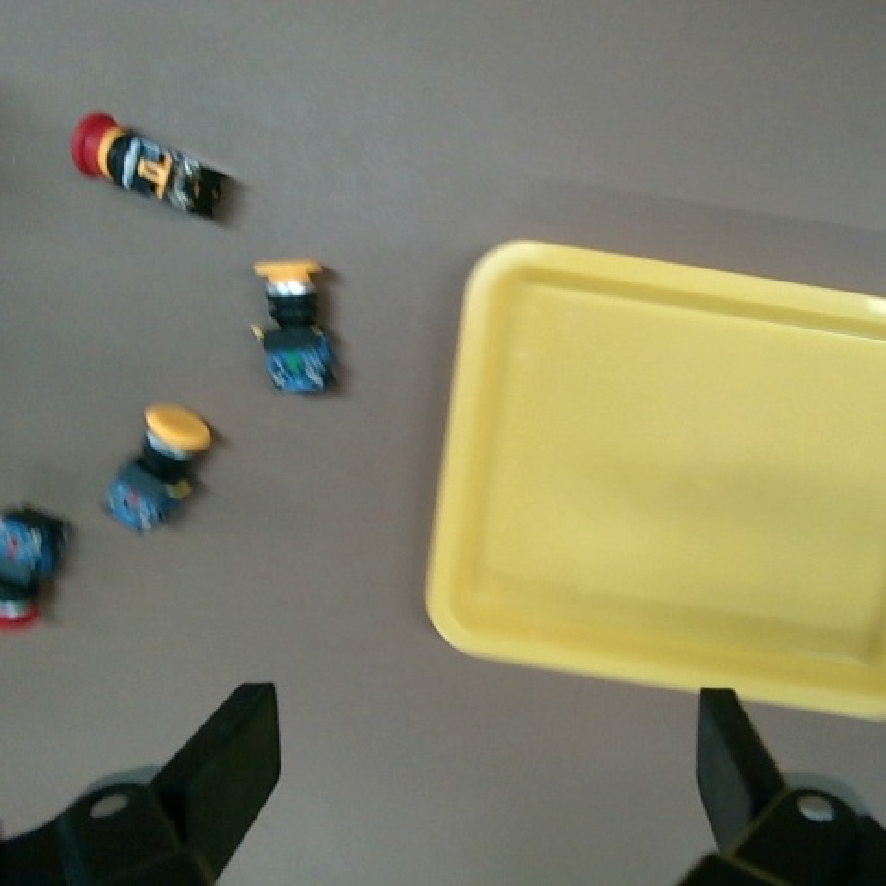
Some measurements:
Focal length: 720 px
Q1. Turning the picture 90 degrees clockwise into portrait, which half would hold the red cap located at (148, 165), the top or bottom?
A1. top

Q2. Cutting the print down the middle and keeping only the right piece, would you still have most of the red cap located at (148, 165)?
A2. no

